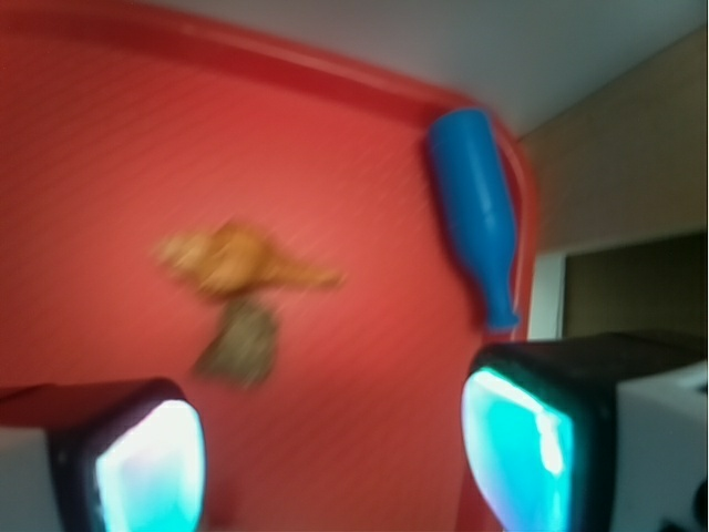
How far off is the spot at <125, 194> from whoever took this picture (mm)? Around 162mm.
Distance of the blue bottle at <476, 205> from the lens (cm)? Maybe 18.0cm.
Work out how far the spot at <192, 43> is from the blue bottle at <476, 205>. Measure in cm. About 15.9cm.
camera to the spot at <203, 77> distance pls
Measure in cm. 17.7cm.
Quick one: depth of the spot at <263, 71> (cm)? I'd say 17.8cm.
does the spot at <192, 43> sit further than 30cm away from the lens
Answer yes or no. No
